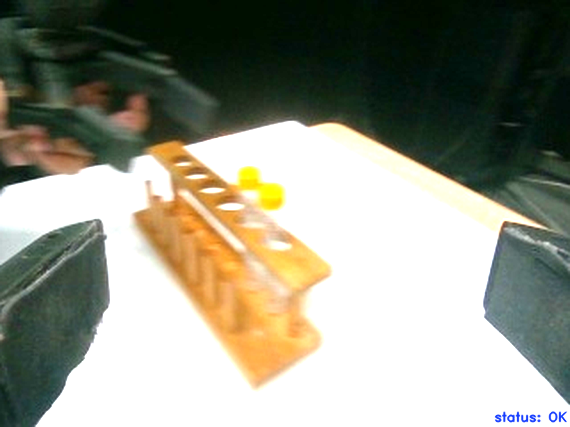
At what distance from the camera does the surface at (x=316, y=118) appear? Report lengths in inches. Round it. 67 inches
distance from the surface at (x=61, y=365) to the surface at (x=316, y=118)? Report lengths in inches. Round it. 67 inches
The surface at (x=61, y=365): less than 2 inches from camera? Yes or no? no
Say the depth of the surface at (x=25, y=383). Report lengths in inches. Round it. 2 inches
